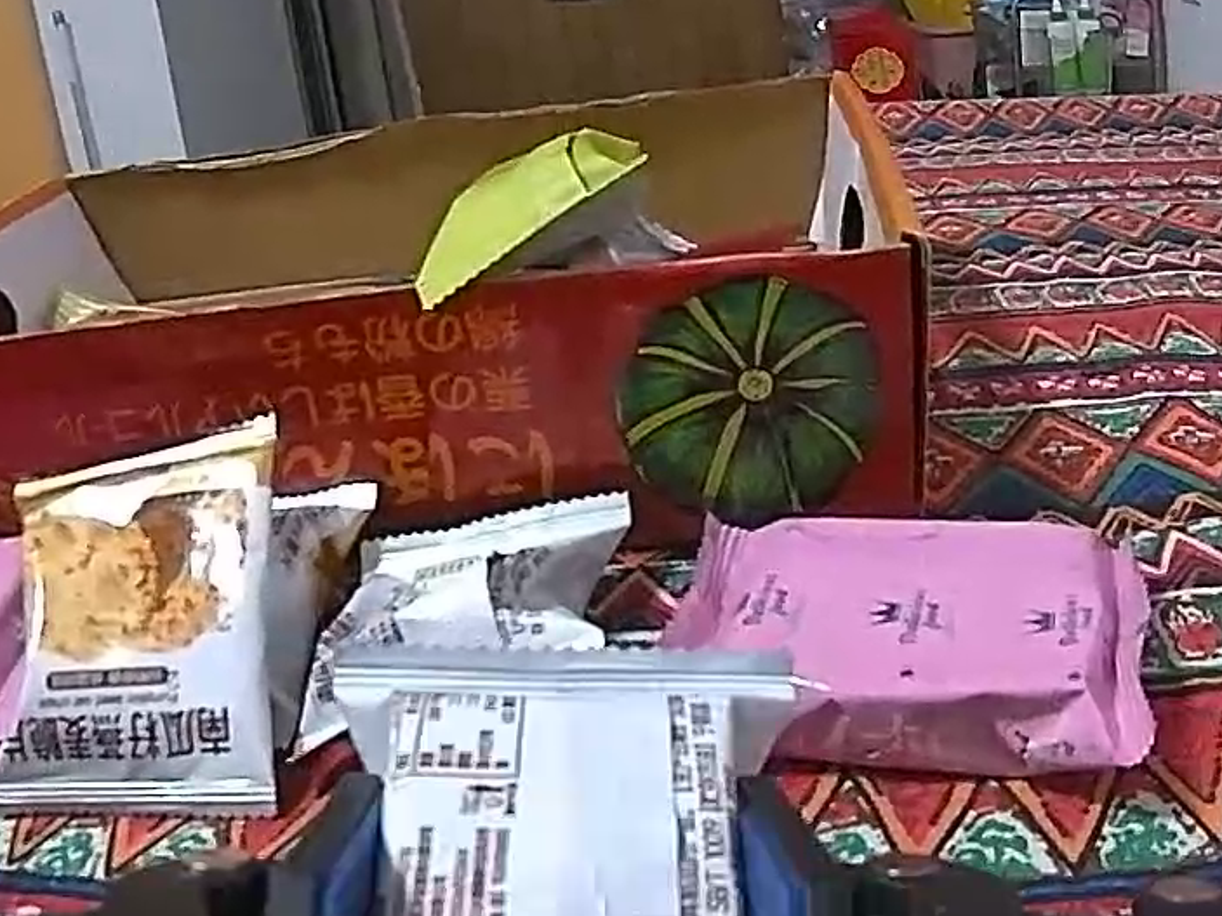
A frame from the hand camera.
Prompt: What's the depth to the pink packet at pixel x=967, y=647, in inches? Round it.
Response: 9 inches

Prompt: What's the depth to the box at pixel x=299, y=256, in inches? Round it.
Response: 20 inches

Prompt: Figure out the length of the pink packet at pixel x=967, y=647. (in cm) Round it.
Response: 9 centimetres

